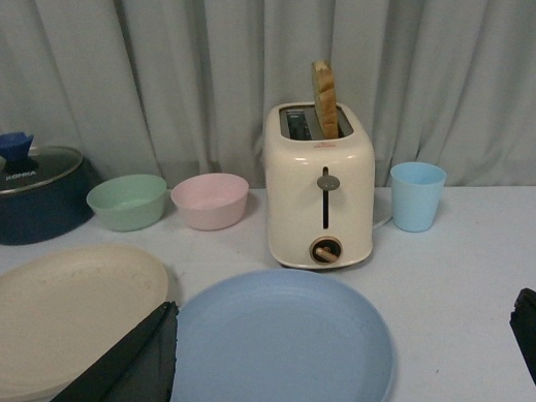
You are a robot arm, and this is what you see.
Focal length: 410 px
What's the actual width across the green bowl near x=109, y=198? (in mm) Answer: The breadth of the green bowl near x=109, y=198 is about 107 mm.
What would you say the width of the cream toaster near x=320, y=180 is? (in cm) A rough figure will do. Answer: The cream toaster near x=320, y=180 has a width of 12 cm.
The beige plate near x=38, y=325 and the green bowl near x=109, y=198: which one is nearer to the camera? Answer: Of the green bowl near x=109, y=198 and the beige plate near x=38, y=325, the one nearer the lens is the beige plate.
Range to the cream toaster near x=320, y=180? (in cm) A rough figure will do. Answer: From where the picture was taken, the cream toaster near x=320, y=180 is about 44 cm away.
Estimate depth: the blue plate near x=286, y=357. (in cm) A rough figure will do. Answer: In this image, the depth of the blue plate near x=286, y=357 is roughly 40 cm.
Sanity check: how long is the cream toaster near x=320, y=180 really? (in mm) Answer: In the real world, the longest dimension of the cream toaster near x=320, y=180 is about 199 mm.
